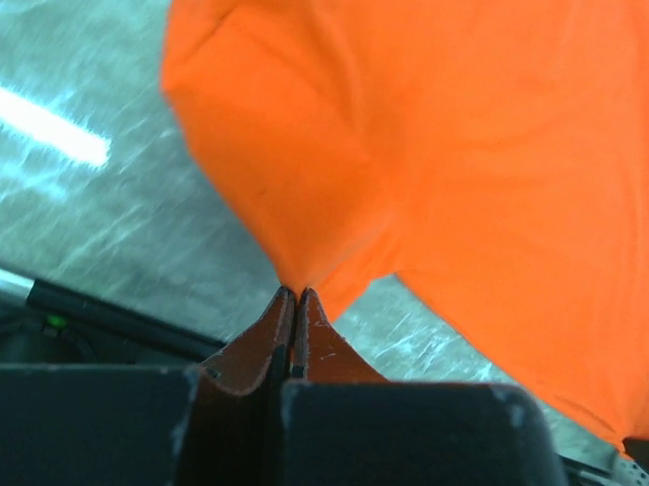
- spatial distance the spot at (116, 219) to the spot at (636, 326) (cm): 50.8
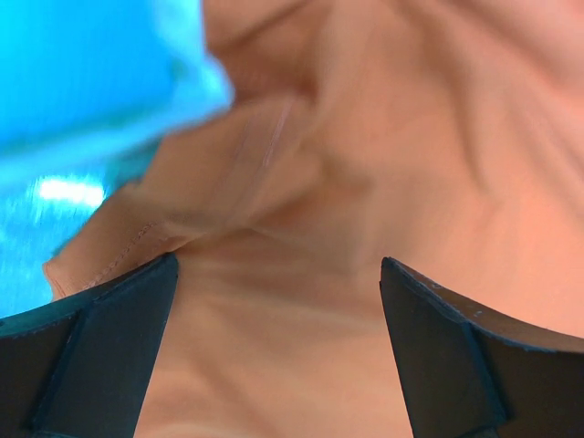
- spatial distance the spot at (537, 134) to the spot at (351, 340) (cm): 13.9
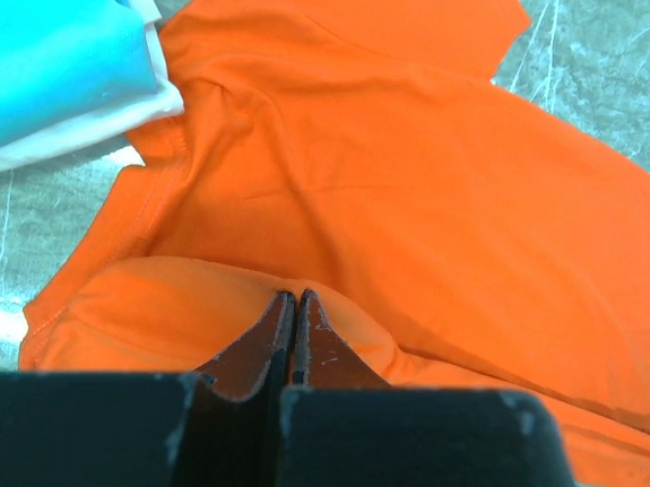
- spatial distance the spot at (521, 88) to the spot at (456, 199) (cm): 11.4
